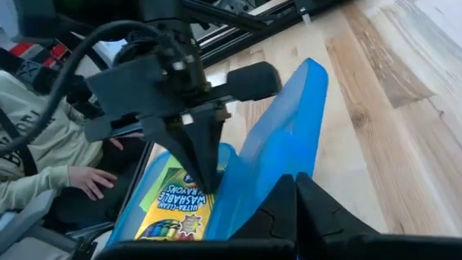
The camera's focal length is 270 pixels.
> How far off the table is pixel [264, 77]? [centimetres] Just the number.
11.2
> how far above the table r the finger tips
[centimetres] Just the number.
13.1
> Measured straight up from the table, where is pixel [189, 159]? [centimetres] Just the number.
7.8
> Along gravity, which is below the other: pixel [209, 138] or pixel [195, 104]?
pixel [209, 138]
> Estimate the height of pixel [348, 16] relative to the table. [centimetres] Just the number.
0.0
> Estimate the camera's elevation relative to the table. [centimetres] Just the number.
21.9
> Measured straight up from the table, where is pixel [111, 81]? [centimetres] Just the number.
17.3
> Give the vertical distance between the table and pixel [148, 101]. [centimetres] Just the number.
15.1
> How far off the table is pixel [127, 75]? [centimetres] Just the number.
17.1
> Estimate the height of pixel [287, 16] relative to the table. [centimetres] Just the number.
1.8
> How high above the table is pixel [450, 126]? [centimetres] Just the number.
0.0
